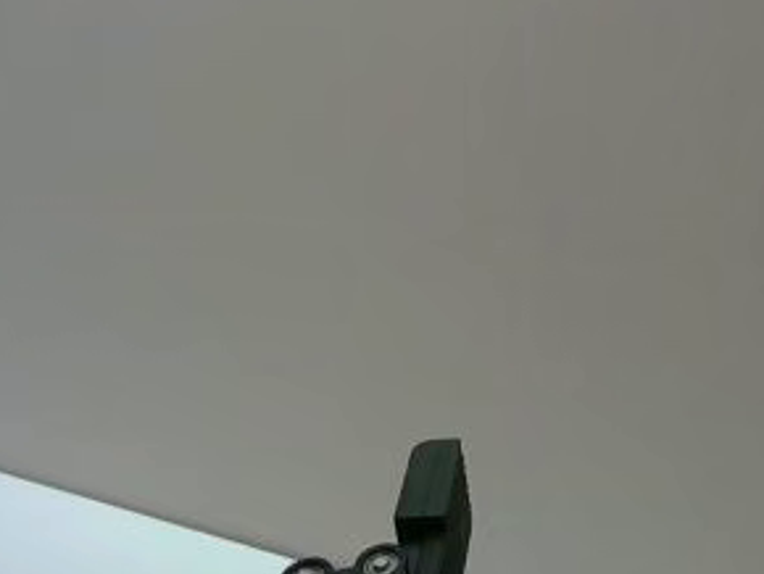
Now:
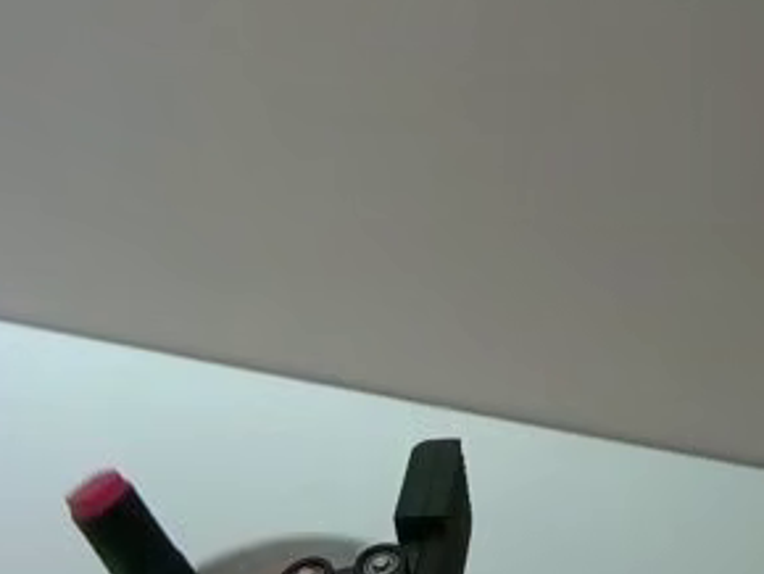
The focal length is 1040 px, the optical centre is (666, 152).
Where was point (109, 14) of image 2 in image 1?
[359, 190]
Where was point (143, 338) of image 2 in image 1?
out of view
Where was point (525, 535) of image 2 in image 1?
out of view
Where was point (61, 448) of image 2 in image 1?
out of view
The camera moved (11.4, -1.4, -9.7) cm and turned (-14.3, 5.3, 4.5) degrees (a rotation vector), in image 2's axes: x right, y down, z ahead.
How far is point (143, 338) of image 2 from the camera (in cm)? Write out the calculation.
Match in image 1: out of view, so can't triangulate
Depth by eye ≈ 65.8 cm
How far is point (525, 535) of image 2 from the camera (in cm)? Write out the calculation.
Match in image 1: out of view, so can't triangulate
Depth by eye ≈ 52.7 cm
